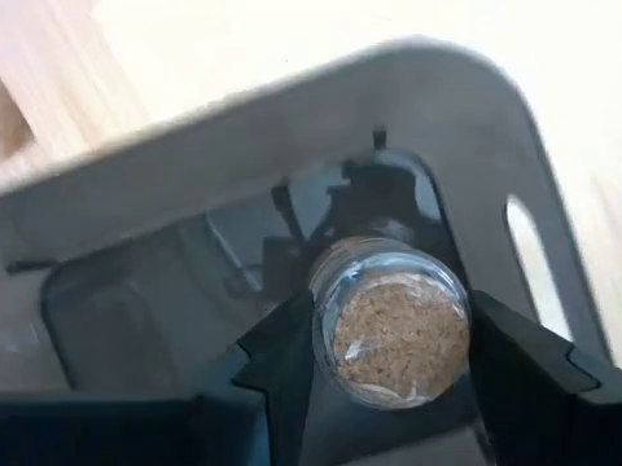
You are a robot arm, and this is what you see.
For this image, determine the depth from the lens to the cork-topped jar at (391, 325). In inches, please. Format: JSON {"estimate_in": 3.4}
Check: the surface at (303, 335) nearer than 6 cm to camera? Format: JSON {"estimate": false}
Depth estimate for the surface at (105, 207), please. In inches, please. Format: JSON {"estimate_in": 7.1}
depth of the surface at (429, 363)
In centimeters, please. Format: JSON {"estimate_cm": 8.8}
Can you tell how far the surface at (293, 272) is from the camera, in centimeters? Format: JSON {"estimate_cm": 17.0}
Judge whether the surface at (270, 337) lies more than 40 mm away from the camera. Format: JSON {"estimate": true}
